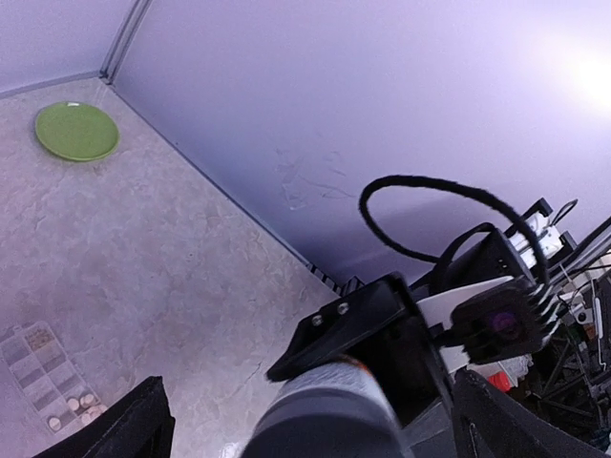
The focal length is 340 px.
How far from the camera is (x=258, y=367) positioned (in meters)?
0.425

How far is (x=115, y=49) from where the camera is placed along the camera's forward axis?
59.0cm

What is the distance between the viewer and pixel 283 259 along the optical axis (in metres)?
0.605

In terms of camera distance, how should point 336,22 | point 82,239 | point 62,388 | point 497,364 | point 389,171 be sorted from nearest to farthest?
point 62,388 → point 82,239 → point 336,22 → point 389,171 → point 497,364

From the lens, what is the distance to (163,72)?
0.618 meters

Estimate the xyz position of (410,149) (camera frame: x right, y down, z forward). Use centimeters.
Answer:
(18.2, -14.2, 56.6)

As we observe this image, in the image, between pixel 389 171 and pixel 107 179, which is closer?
pixel 107 179

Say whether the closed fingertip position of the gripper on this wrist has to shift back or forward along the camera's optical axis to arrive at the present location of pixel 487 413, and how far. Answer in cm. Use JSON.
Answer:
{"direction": "back", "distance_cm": 2.3}

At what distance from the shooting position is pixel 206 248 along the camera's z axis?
1.650 ft

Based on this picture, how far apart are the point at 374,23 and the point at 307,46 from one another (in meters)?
0.123

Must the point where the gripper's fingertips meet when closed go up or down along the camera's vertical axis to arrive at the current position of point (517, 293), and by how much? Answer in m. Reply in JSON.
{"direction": "up", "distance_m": 0.023}

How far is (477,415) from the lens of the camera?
0.076m

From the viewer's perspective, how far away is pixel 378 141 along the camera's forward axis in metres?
0.576

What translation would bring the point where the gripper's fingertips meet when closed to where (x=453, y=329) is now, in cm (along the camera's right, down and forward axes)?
(7.4, 0.0, 6.1)

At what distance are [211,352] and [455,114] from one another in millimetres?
526

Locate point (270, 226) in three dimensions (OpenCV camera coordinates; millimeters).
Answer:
(-76, -6, 713)

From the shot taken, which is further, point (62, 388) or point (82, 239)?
point (82, 239)

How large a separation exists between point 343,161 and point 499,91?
0.313 metres

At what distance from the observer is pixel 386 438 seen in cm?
7.5

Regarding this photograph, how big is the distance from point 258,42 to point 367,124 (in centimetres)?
25.0

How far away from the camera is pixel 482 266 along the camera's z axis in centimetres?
22.5

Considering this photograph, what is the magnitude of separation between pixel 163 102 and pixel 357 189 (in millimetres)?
450

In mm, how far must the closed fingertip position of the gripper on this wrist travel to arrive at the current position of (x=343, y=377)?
26

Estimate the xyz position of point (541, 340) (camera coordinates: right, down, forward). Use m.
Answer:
(0.103, 0.049, 0.118)

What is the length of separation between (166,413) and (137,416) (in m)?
0.020

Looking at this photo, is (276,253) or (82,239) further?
(276,253)

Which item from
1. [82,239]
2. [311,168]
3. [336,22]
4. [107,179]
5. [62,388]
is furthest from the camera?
[311,168]
